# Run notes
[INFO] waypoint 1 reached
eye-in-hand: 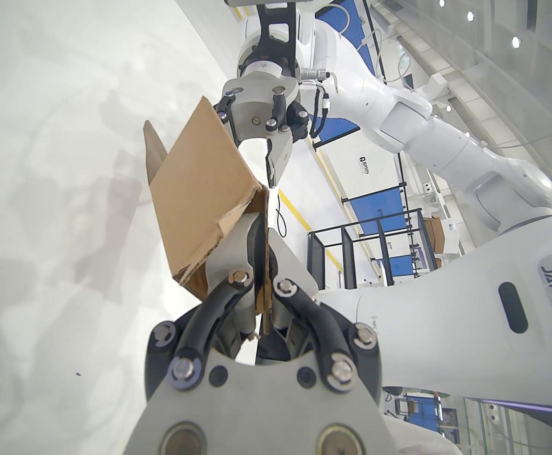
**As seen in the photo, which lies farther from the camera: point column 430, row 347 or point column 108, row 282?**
point column 430, row 347

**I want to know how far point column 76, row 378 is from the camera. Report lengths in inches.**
6.7

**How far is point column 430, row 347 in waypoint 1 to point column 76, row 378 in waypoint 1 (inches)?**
19.2

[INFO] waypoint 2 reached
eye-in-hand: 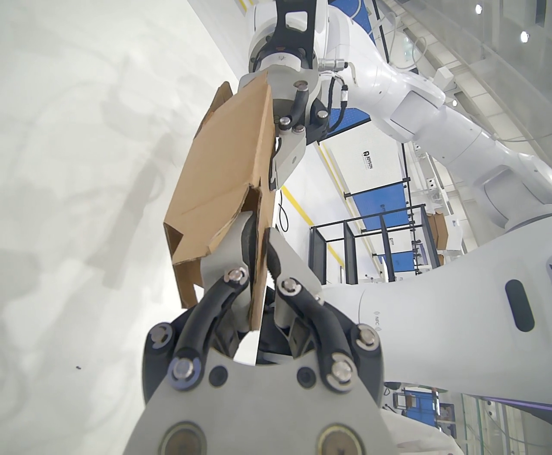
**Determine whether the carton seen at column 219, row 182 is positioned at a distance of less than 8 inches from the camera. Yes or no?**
Yes

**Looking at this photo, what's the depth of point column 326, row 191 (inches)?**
118.5

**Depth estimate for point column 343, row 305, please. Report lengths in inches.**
19.3

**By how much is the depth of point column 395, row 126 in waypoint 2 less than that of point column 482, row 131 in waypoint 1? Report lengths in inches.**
126.0

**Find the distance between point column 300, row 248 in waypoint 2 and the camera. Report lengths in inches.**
79.5

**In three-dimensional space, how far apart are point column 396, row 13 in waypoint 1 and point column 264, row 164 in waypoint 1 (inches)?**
244.2

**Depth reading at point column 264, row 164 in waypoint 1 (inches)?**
23.1

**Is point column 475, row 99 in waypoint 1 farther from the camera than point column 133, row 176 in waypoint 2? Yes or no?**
Yes

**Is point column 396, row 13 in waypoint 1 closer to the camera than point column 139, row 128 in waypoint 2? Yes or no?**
No

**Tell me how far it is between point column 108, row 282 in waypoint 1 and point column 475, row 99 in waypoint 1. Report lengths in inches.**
238.3

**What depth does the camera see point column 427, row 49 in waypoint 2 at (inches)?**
154.0

